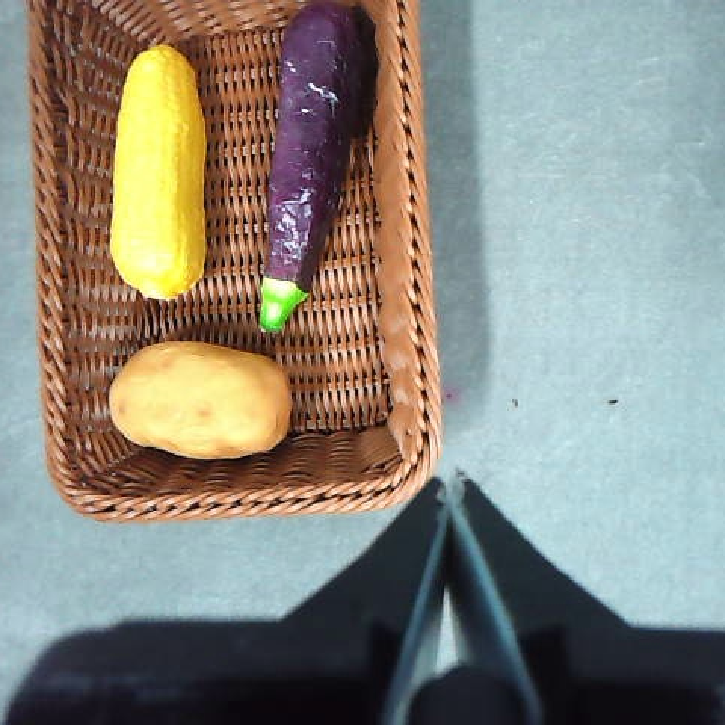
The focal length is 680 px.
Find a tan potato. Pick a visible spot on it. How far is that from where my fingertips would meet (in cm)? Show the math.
Where the fingertips would meet: at (456, 491), depth ≈ 13.4 cm
Tan potato: at (198, 399), depth ≈ 32.2 cm
Forward = object depth - fingertip depth = 32.2 - 13.4 = 18.8 cm
Right of the fingertips ≈ -12.2 cm
Down from the fingertips ≈ -0.7 cm
Straight-line distance = √(forward² + right² + down²) = √(18.8² + (-12.2)² + (-0.7)²) = 22.4 cm
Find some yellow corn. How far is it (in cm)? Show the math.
Pixel: (160, 169)
Edges: (158, 46), (158, 299)
Size in pixels = 299 - 46 = 253 px
Real size ≈ 13.2 cm
Distance from the camera = focal length · real size / size in pixels = 680 · 13.2 / 253 = 35.5 cm
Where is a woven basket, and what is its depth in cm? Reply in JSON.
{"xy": [408, 243], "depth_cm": 30.6}
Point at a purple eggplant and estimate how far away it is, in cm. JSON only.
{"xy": [313, 144], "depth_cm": 33.9}
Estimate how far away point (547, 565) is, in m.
0.09
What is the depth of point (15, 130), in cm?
39.9
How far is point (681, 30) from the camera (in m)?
0.37
